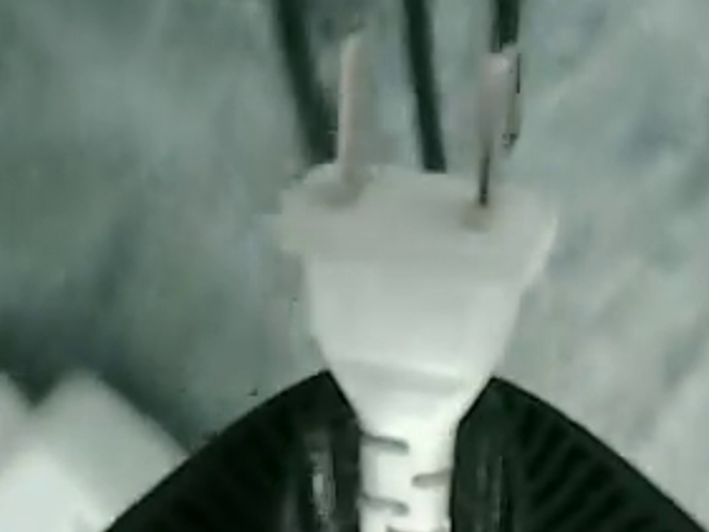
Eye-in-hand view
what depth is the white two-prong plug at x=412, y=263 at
10.2 centimetres
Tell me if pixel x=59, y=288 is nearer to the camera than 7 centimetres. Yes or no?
No
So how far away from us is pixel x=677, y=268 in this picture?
16.6 centimetres
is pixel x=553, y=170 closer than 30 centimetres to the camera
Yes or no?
Yes
